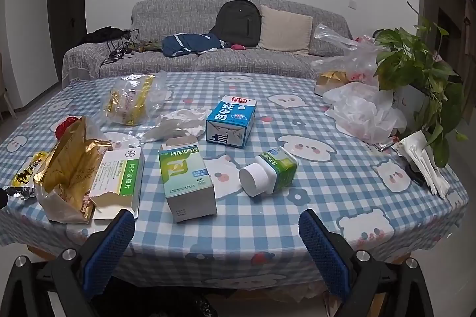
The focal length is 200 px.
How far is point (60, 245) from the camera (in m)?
0.227
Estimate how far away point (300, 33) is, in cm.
127.6
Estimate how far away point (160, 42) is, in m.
1.260
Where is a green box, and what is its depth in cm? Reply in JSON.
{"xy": [188, 183], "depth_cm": 19.8}
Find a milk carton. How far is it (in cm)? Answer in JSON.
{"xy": [230, 121], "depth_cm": 30.5}
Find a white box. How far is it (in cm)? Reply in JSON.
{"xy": [120, 176], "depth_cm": 23.7}
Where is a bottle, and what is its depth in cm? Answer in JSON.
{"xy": [268, 173], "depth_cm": 22.9}
